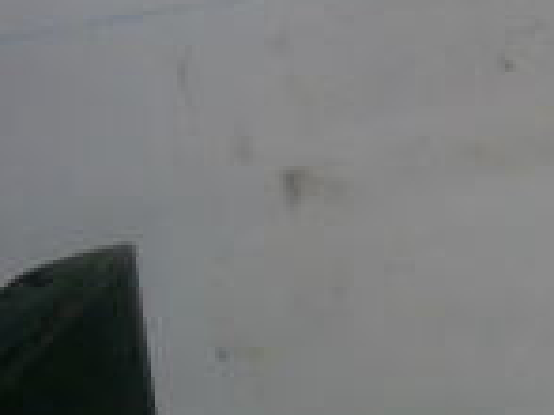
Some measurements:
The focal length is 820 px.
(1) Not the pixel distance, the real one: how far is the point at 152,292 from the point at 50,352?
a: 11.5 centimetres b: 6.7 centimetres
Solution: a
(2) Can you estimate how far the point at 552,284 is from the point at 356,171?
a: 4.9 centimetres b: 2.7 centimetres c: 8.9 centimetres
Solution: a
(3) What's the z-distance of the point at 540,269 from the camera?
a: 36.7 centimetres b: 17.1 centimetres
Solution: b
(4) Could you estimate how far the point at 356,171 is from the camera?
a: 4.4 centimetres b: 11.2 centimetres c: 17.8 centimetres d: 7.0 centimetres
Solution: c
